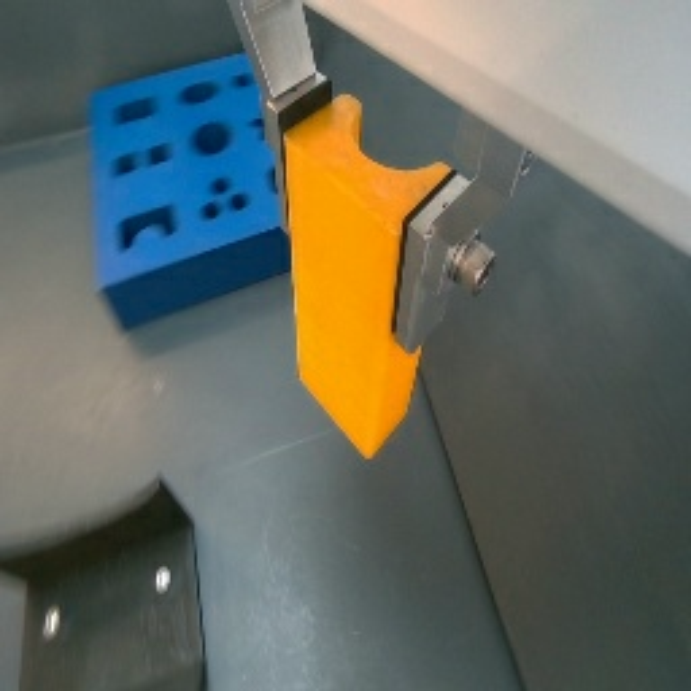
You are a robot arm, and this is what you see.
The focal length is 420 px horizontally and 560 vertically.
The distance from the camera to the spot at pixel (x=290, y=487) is 34.1 cm.
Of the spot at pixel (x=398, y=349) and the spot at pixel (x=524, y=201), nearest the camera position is the spot at pixel (x=398, y=349).
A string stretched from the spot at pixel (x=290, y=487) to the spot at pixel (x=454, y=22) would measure 30.2 cm.
